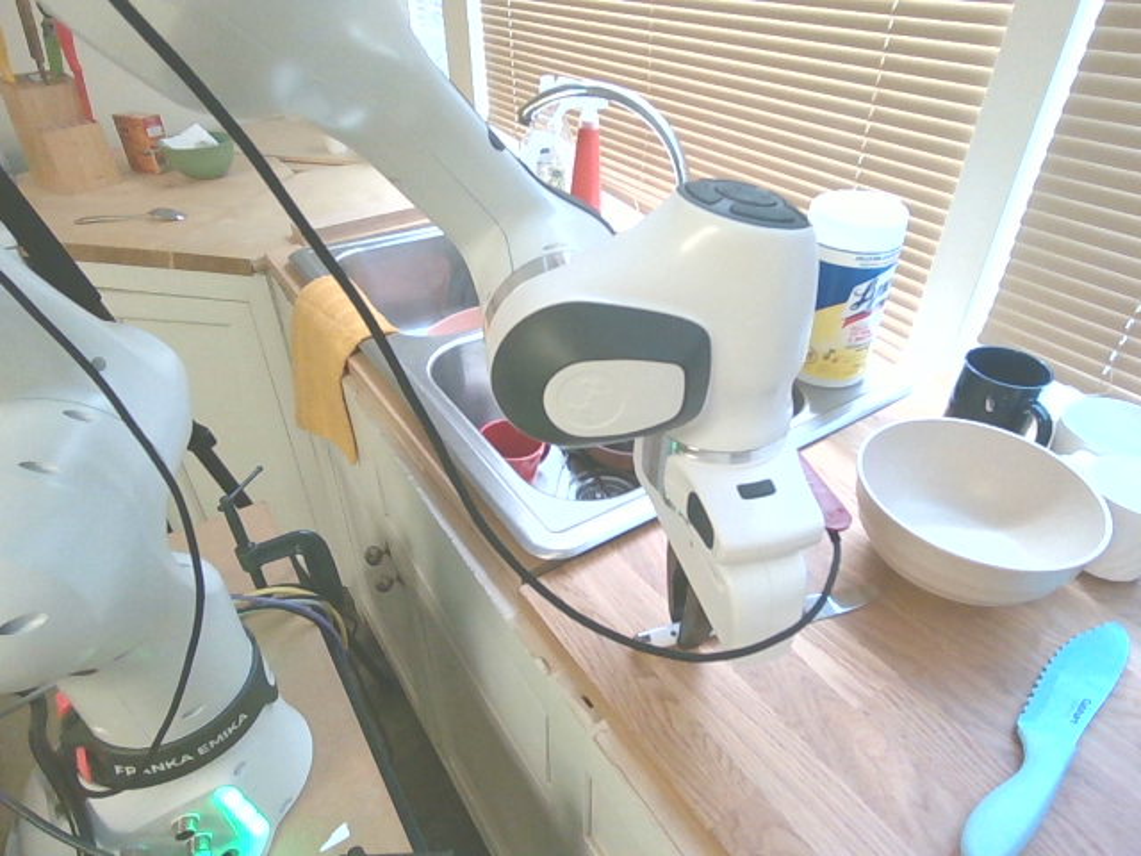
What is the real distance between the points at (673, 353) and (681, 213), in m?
0.068
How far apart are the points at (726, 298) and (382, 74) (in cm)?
19.1
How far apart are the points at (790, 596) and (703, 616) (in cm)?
10.7
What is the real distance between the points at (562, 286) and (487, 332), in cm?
5.6
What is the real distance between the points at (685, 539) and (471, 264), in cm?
22.3
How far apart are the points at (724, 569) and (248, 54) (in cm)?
32.0
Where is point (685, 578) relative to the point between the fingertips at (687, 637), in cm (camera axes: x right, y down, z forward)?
-0.5, -5.1, -2.0
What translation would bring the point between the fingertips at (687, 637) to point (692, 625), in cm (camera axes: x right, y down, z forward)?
-0.5, -2.5, -5.5
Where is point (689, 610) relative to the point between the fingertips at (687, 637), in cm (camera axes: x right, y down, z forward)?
-0.7, -3.4, -5.1
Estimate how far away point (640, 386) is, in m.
0.341
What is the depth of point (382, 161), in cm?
37.7
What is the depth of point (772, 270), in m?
0.335
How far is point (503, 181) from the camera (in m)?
0.403
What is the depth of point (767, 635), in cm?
40.2
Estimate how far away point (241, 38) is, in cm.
24.2
